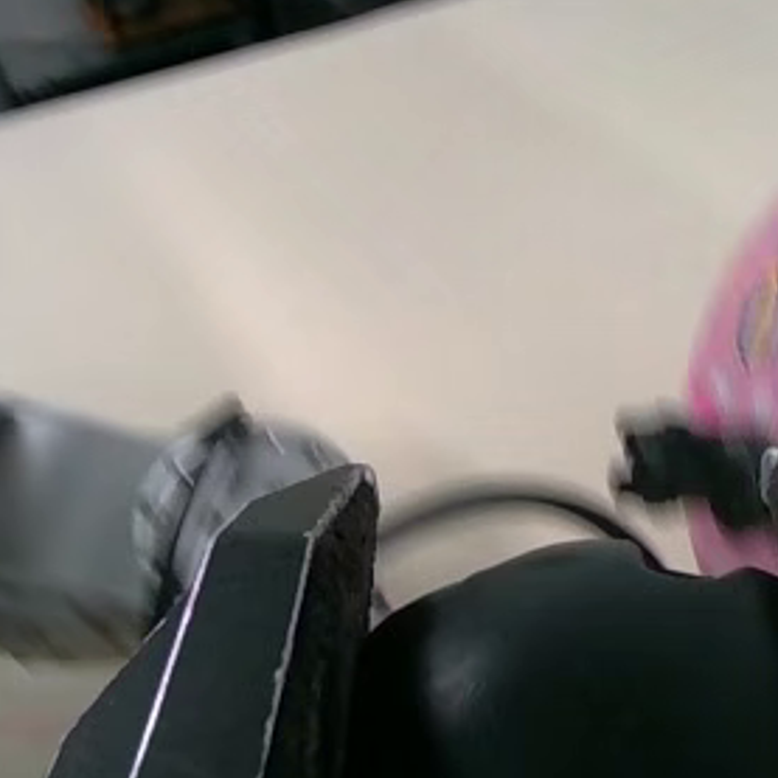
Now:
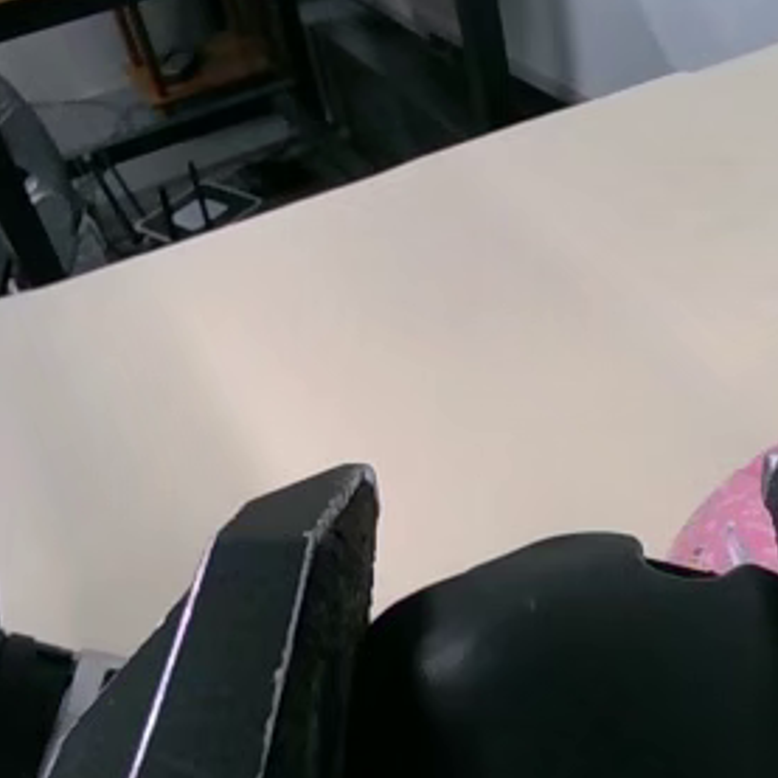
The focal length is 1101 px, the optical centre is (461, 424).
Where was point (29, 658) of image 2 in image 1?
out of view
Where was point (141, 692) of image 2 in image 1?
on the gripper
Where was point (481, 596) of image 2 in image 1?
on the gripper
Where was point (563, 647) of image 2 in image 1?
on the gripper
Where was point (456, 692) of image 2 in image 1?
on the gripper
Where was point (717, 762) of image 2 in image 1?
on the gripper
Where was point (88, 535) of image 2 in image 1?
out of view
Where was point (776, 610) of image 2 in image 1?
on the gripper
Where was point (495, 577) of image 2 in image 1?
on the gripper
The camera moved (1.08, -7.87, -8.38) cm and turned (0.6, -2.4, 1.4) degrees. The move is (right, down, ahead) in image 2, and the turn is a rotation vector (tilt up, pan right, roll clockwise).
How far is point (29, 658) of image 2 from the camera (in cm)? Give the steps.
Same point in image 1: out of view, so can't triangulate
Estimated depth: about 35.2 cm
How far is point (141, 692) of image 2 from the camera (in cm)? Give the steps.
Same point in image 1: it moves with the camera, so can't triangulate
Estimated depth: about 6.5 cm
